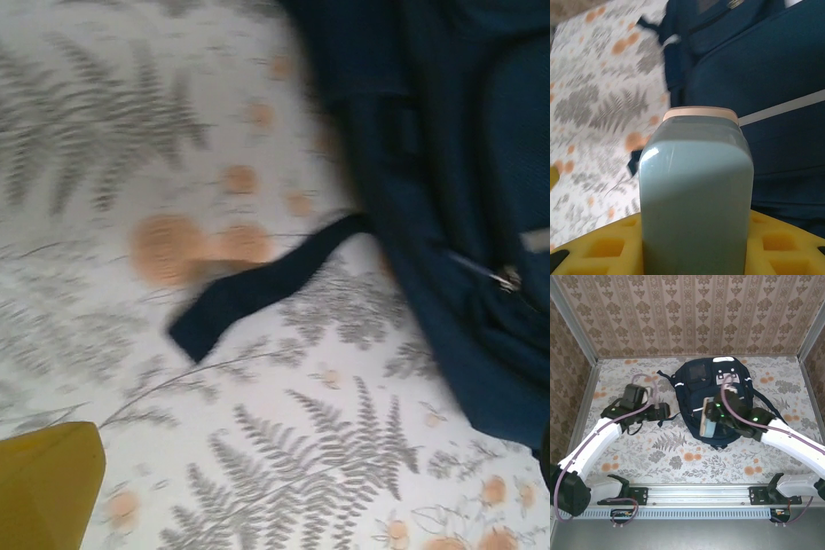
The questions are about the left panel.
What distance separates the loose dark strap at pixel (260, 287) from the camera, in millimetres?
about 239 millimetres
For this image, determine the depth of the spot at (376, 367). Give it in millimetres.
about 267 millimetres
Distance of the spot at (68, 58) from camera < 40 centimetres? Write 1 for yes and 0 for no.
1
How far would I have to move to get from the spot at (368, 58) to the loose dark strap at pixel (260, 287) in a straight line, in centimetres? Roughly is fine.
about 14 centimetres
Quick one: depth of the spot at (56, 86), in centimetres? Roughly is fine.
about 24 centimetres
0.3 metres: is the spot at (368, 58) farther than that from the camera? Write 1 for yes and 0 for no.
0
